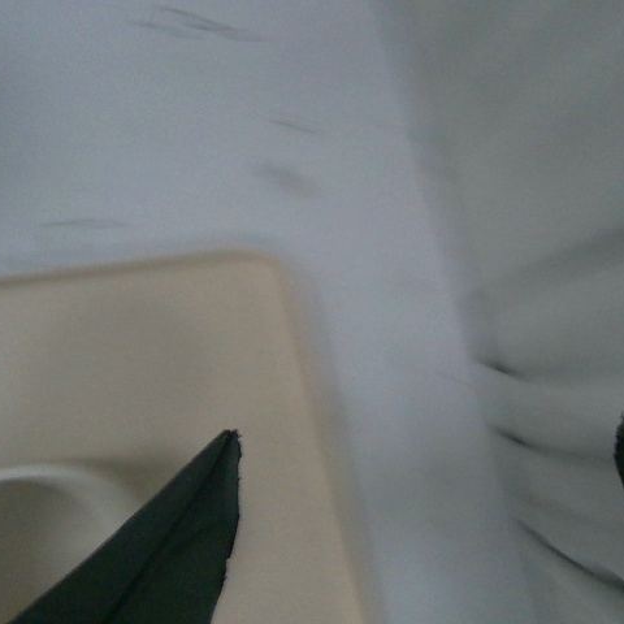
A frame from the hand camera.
How far must the arm move sideways so the gripper is aligned with the beige rectangular plastic tray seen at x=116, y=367, in mm? A rough figure will do. Just the number. Use signs: + is right.
-156
if the hand moves 300 mm straight ahead, does it still fall short of the beige rectangular plastic tray
(yes/no)
no
